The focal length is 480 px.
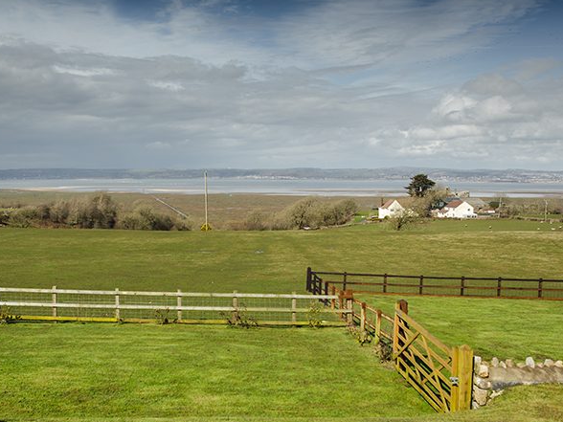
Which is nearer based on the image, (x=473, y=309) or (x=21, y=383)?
(x=21, y=383)

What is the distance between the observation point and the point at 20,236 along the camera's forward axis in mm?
42675

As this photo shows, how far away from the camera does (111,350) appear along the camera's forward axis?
12780 millimetres

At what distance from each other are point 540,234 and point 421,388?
44423mm

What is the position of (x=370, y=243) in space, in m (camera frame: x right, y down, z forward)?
(8.04, 3.11, 46.84)

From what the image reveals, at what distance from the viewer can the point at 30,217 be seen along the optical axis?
200 feet

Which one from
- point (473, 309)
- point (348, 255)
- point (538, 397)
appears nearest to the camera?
point (538, 397)

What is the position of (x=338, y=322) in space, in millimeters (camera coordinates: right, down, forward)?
(2086, 4281, 18935)

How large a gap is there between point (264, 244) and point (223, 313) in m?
26.6

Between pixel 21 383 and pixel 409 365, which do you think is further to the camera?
pixel 409 365

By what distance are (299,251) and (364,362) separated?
28.1m

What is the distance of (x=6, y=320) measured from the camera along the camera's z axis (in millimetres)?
16021

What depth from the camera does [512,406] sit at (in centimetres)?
930

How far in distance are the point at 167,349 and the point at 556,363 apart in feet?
30.1

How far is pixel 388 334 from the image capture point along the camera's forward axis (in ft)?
51.8

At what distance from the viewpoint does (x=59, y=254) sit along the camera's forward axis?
3562 cm

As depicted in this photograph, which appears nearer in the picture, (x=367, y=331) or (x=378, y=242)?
(x=367, y=331)

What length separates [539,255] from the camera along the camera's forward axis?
138 ft

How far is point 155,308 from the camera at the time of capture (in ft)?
57.9

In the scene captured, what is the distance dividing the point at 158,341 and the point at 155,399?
489cm

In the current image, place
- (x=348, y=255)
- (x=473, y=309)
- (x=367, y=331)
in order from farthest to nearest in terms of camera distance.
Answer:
(x=348, y=255), (x=473, y=309), (x=367, y=331)

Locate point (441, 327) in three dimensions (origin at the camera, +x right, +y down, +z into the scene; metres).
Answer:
(5.35, 4.01, 17.42)

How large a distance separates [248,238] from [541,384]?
131 ft
